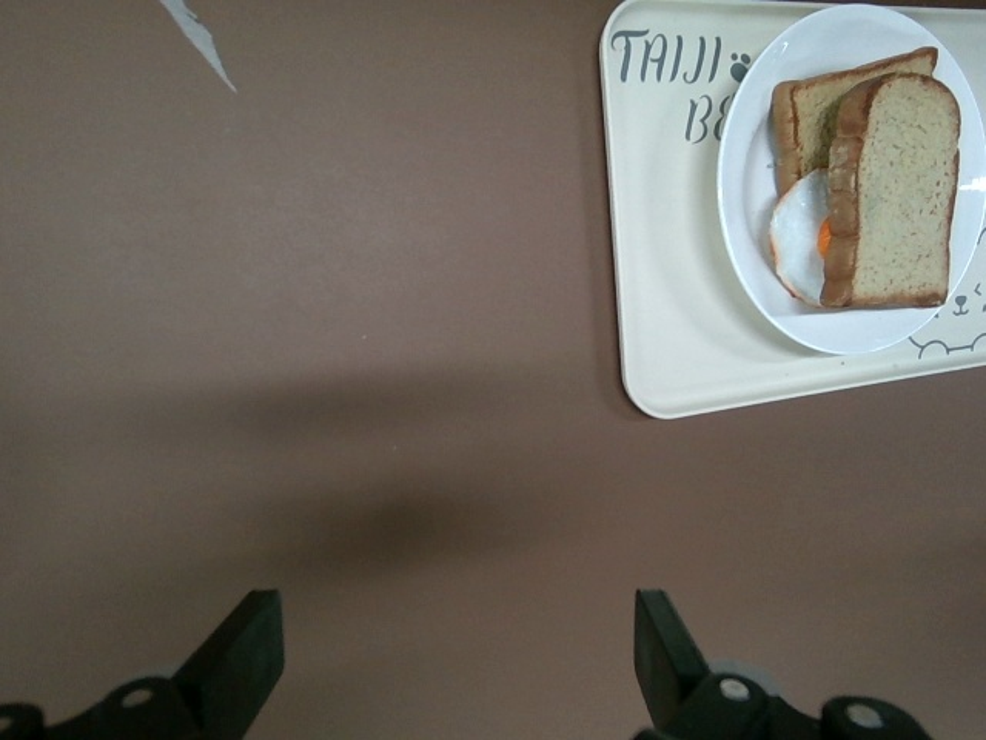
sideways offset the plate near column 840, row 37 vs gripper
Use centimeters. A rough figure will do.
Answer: right: 23
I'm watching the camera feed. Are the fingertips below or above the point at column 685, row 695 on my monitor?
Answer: above
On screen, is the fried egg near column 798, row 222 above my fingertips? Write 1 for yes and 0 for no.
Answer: 1
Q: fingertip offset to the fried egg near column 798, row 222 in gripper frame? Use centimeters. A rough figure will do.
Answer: right: 21, up: 14, forward: 24
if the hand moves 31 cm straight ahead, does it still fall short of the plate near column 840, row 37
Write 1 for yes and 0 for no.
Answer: 0
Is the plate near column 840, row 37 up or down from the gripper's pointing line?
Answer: up
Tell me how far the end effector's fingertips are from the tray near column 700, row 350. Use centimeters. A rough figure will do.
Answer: 30
